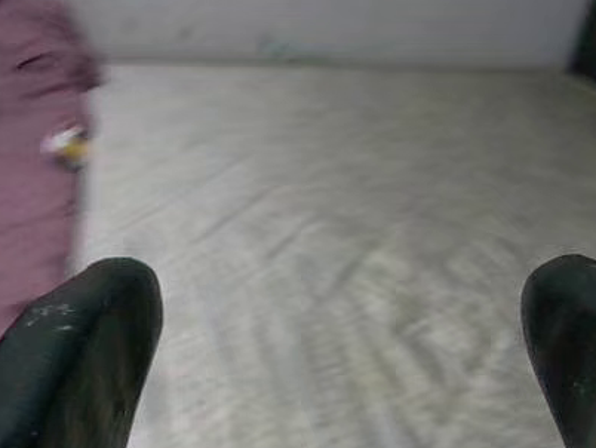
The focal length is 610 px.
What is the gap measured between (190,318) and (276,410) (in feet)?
0.505

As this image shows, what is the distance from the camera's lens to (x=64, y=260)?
2.266ft

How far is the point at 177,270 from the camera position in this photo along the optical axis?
71.4 centimetres

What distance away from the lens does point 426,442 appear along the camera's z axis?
53.3cm

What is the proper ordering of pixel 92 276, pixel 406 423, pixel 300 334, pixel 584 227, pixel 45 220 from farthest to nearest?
1. pixel 584 227
2. pixel 45 220
3. pixel 300 334
4. pixel 406 423
5. pixel 92 276

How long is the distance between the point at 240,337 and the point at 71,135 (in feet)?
1.636

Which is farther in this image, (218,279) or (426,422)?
(218,279)

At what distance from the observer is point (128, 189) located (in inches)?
34.10

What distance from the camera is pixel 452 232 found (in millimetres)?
858

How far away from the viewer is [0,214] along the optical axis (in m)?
0.744

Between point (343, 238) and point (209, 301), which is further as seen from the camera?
point (343, 238)

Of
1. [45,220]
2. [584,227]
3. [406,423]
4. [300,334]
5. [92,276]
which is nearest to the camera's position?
[92,276]

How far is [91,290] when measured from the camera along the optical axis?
0.082m

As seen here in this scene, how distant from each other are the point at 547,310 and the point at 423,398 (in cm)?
52.0

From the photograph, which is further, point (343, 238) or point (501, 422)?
point (343, 238)

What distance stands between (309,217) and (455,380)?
1.094 ft

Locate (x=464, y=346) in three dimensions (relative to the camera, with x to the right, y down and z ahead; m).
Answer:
(0.183, 0.135, 0.651)

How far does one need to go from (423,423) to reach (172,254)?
1.194 ft

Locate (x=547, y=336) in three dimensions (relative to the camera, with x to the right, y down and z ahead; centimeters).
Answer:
(3.9, 1.7, 9.1)

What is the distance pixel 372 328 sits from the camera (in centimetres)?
66.2

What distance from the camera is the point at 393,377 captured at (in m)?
0.600

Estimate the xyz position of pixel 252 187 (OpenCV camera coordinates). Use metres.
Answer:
(-0.068, -0.053, 0.907)

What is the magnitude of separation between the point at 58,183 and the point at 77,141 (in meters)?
0.135
